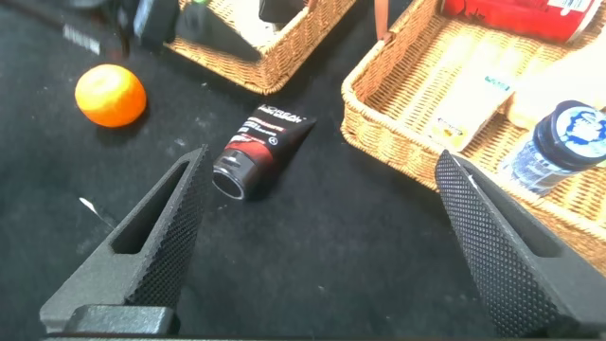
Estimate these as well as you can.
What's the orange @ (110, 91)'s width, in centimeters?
7.4cm
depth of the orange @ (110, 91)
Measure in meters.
That's 0.356m.
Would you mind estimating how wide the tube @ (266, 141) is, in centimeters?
It's about 5.4cm across.
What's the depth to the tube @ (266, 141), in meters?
About 0.320m from the camera.
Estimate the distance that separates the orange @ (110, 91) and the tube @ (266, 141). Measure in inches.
Somewhere around 7.9in.
